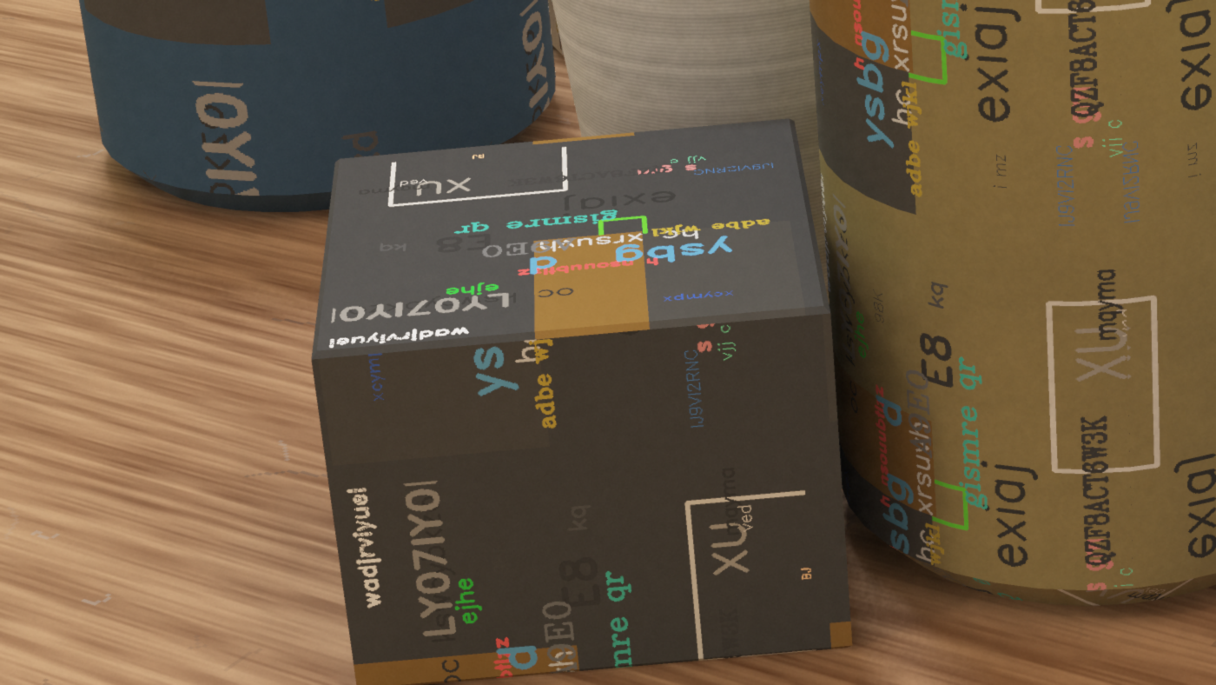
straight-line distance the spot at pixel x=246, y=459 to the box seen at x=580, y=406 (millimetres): 100
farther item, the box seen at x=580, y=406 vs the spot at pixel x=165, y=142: spot at pixel x=165, y=142
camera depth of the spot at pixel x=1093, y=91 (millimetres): 442
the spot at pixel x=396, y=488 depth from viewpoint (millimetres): 465
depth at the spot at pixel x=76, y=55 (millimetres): 714
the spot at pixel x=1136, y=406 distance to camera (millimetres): 462
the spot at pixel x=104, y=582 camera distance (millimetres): 513
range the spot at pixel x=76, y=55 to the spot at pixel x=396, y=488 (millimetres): 273
